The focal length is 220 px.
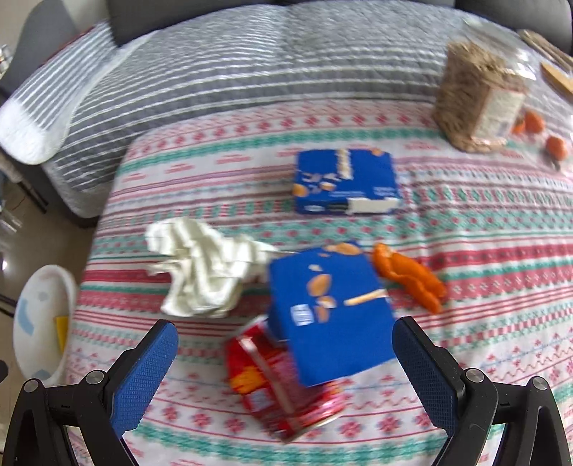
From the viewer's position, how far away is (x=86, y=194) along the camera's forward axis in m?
0.480

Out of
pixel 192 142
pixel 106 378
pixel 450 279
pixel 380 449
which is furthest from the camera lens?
pixel 192 142

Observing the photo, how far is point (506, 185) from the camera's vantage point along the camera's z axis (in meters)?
0.219

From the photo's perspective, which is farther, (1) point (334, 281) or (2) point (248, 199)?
(2) point (248, 199)

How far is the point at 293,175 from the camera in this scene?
0.261 metres

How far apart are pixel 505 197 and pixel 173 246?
0.335 m

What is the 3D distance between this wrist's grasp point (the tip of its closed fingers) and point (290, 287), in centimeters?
3.4

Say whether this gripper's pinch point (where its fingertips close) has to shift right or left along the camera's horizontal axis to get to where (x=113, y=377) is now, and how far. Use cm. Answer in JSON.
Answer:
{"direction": "left", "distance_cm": 5.8}

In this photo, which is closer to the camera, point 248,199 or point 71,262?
point 248,199

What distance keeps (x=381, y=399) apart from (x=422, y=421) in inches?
1.57

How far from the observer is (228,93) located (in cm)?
32.2

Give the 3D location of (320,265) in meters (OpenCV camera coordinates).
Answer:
(0.022, 0.017, 0.173)

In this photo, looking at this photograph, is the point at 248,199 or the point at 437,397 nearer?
the point at 437,397

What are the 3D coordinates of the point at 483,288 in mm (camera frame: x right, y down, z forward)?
(170, 42, 176)

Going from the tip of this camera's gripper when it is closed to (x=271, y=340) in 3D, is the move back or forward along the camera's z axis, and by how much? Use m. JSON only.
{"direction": "forward", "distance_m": 0.021}

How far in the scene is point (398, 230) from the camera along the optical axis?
21.8 centimetres

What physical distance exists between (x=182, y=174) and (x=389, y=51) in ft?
1.124

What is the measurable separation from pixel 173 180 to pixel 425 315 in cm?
29.5

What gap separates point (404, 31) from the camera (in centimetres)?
32.9

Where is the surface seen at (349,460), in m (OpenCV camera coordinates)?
(0.046, 0.161, 0.135)

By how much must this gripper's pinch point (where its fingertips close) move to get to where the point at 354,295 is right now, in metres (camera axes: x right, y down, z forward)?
(0.042, -0.001, 0.032)

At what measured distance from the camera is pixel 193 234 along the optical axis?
0.592 ft

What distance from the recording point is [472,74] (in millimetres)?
174

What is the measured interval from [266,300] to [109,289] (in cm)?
17.6

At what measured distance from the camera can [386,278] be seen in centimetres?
20.0

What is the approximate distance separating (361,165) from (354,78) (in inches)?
6.79

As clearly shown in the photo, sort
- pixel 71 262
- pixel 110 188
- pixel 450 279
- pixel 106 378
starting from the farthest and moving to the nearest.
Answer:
pixel 71 262 → pixel 110 188 → pixel 450 279 → pixel 106 378
